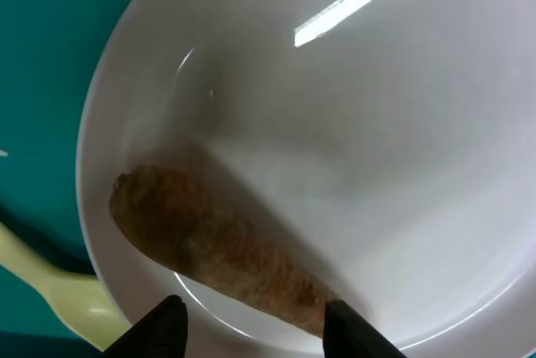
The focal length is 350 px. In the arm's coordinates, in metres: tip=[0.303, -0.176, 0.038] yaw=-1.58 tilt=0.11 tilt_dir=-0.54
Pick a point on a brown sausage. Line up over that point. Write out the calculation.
Brown sausage: at (190, 233)
Where the gripper would land: (251, 282)
Gap right in the image ≈ -0.017 m
Gap up in the image ≈ 0.019 m
Image right, in the arm's axes = (cos(yaw), sin(yaw)) = (cos(-1.58), sin(-1.58)) = (-0.009, -1.000)
Image up, in the arm's axes = (-sin(yaw), cos(yaw)) = (1.000, -0.009)
Move = gap right × image right + gap up × image up = -0.017 × (-0.009, -1.000) + 0.019 × (1.000, -0.009) = (0.019, 0.017) m
Goal = tip + move = (0.303, -0.176) + (0.019, 0.017) = (0.322, -0.159) m
Distance to move = √(0.019² + 0.017²) = 0.025 m
Lined up already (within 0.02 m)? 0.025 ≥ 0.02, so no
